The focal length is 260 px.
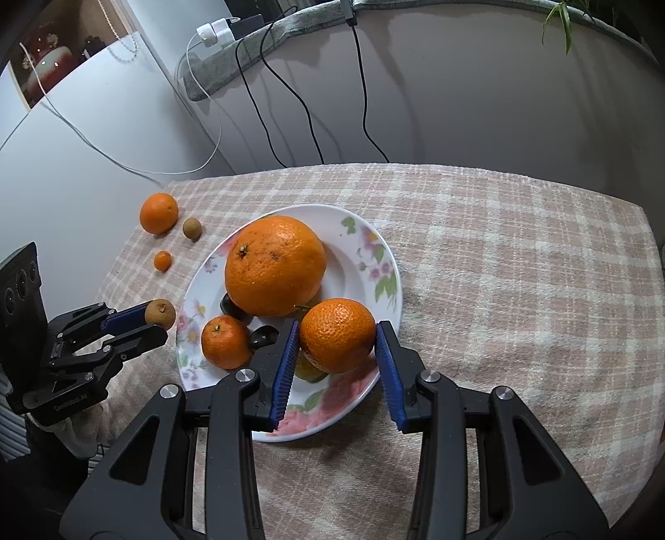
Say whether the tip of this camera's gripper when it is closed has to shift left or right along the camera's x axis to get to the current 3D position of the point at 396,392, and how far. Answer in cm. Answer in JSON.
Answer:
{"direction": "right", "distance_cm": 1.9}

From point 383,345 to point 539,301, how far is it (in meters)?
0.13

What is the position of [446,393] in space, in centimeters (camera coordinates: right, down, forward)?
(3.5, 4.1, 6.7)

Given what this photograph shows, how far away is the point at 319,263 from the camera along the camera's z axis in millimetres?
165

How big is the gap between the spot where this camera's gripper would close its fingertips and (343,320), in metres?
0.02

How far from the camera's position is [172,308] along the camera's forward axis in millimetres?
165

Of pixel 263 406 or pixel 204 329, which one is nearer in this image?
pixel 263 406

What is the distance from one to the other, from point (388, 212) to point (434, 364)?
134 millimetres

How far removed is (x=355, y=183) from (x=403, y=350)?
0.20 m

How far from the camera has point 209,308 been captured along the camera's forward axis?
0.650 feet

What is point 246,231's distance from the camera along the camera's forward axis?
168 mm

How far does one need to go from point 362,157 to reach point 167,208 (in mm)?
365

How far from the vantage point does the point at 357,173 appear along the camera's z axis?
0.872ft

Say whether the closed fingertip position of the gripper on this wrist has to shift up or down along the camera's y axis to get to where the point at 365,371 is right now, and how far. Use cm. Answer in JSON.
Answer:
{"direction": "down", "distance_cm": 2.1}

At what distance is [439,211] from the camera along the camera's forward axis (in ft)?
0.67

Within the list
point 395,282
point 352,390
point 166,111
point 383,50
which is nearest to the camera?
point 352,390

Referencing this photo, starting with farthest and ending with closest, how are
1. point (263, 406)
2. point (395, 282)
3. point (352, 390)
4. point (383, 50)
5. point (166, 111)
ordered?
point (166, 111)
point (383, 50)
point (395, 282)
point (352, 390)
point (263, 406)

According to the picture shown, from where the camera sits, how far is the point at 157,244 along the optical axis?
340mm

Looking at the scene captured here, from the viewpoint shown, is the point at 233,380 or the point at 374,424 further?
the point at 374,424

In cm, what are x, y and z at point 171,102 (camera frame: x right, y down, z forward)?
(-38.6, -38.0, 42.8)

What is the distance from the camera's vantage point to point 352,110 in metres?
0.39

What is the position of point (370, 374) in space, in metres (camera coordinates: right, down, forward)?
(0.018, 0.057, 0.121)

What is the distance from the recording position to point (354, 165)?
281 mm

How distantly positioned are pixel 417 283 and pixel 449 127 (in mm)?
317

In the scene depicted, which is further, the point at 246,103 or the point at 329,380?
the point at 246,103

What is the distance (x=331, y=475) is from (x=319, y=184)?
27.0 centimetres

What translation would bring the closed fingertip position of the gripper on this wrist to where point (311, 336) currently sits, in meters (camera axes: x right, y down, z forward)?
(-0.011, -0.004, -0.020)
